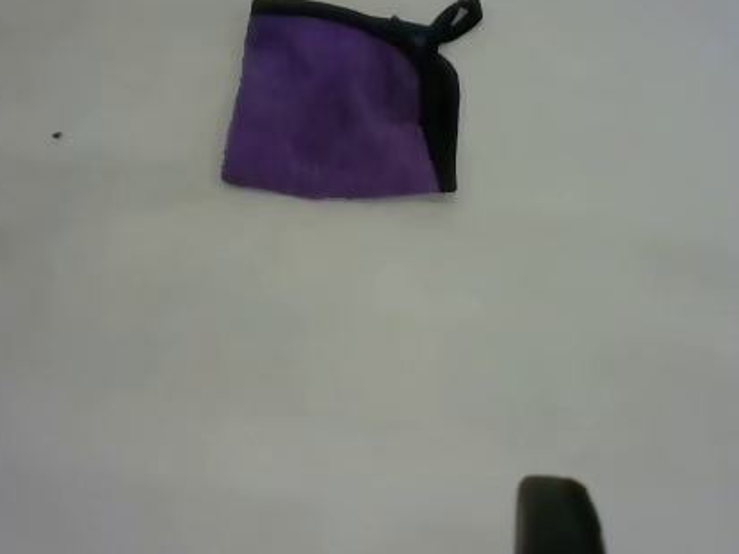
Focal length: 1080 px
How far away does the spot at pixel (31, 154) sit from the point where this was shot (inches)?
~22.3 inches
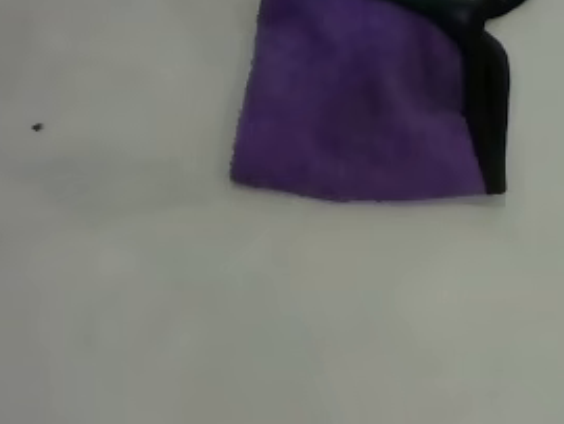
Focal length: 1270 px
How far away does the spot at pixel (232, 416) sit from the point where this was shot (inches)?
~19.9 inches
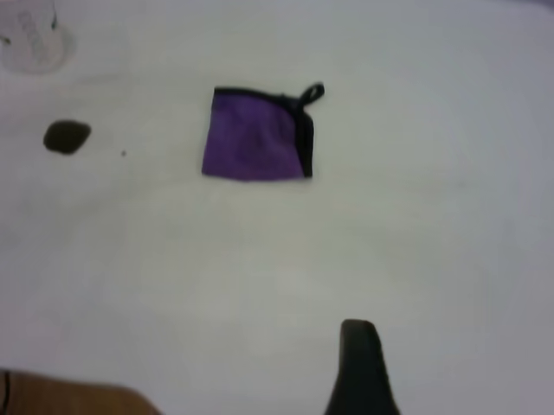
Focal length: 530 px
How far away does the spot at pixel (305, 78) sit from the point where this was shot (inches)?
~25.6 inches
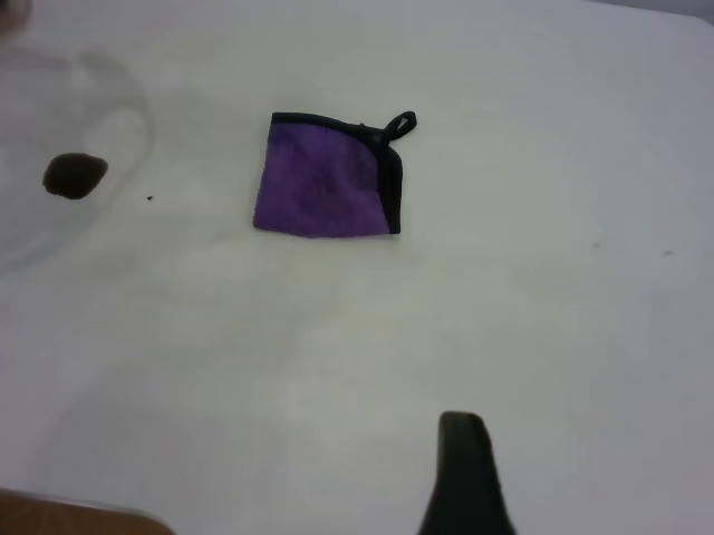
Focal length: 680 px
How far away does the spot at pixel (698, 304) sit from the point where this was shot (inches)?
~21.3 inches
